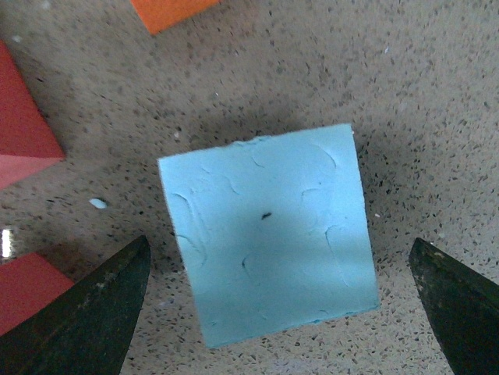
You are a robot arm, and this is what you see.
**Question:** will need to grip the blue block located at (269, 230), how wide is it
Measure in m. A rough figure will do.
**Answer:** 0.06 m.

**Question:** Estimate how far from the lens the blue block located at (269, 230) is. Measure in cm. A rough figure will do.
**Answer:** 9 cm.

